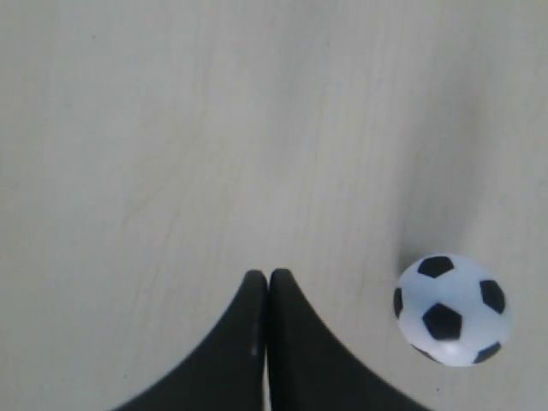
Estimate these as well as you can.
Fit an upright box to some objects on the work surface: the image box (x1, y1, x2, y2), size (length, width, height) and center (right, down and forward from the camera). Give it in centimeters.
black and white ball: [394, 254, 510, 366], [3.0, 2.6, 3.5], [5.2, 3.1, 13.9] cm

